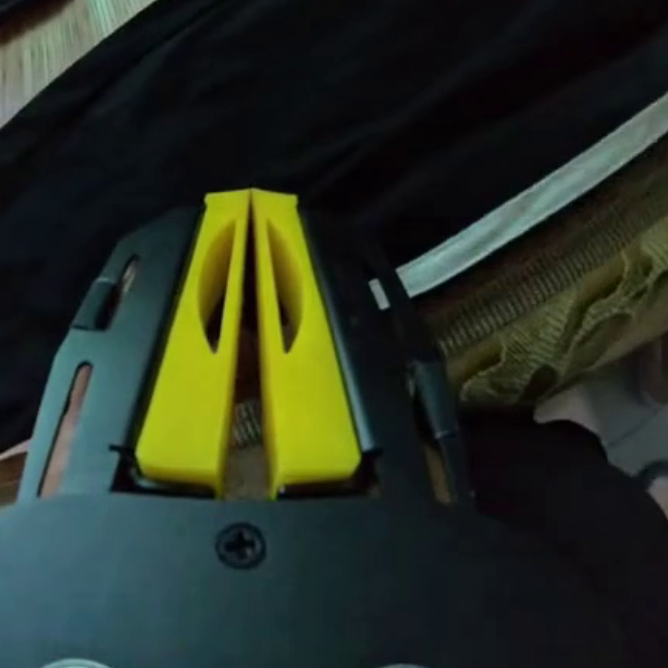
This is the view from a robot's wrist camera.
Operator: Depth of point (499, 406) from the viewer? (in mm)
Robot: About 190 mm.
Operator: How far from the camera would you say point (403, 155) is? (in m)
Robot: About 0.169 m.
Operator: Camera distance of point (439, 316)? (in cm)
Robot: About 16.4 cm.
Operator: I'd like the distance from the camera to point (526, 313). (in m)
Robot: About 0.164 m.
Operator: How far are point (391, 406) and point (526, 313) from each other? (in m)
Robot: About 0.108 m.
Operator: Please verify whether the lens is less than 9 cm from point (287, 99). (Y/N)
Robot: N.
